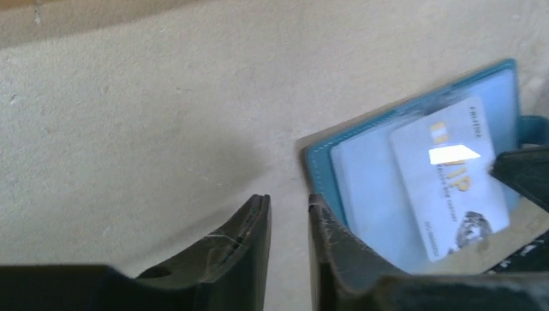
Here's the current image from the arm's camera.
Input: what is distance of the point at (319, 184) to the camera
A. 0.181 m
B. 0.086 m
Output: A
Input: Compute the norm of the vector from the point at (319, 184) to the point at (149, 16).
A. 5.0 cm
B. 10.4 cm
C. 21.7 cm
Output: B
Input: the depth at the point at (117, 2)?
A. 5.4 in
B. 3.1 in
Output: A
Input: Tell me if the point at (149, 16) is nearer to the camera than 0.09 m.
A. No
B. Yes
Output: A
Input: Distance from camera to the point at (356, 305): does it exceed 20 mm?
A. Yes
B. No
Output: A
